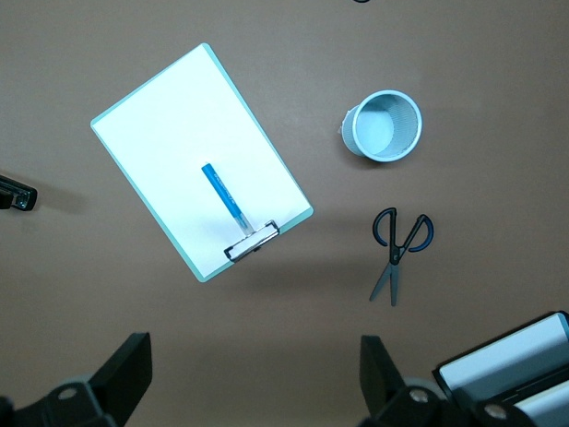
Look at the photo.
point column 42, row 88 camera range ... 21.4 in
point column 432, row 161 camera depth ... 22.0 in
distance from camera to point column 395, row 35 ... 20.9 in
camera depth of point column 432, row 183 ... 22.2 in
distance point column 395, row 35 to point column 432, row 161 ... 7.8 in
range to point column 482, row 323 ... 23.6 in
